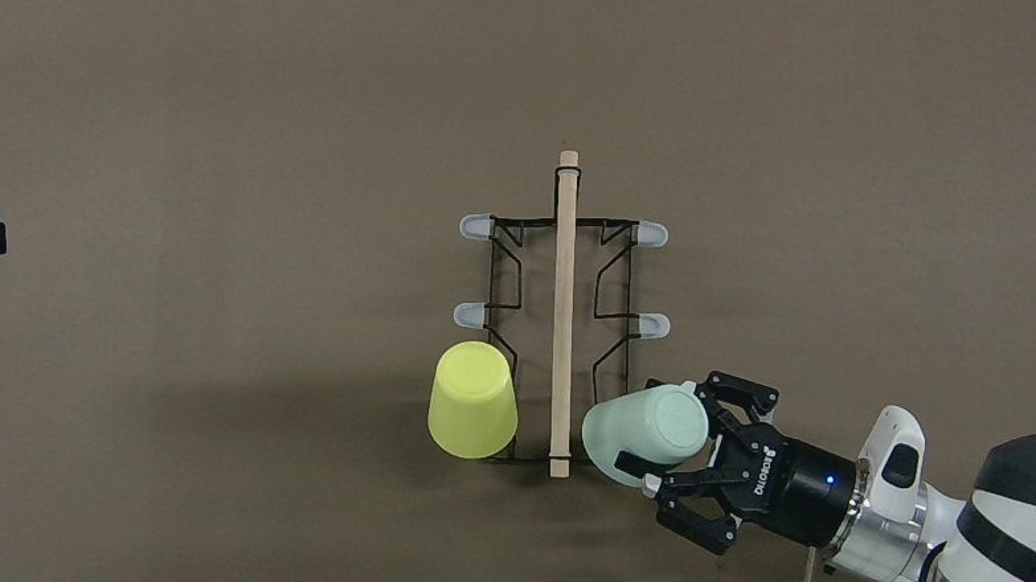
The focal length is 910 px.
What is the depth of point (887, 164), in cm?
87.8
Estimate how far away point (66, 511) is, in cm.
83.8
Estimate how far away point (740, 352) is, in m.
0.85
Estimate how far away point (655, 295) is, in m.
0.86
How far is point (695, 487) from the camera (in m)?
0.69
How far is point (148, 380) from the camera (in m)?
0.85
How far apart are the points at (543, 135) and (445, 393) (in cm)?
30.7
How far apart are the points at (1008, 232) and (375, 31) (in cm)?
64.5
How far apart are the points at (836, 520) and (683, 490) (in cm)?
11.8
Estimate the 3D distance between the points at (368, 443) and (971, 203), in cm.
62.2
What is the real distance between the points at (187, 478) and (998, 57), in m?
0.88
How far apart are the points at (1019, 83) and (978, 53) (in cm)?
4.9
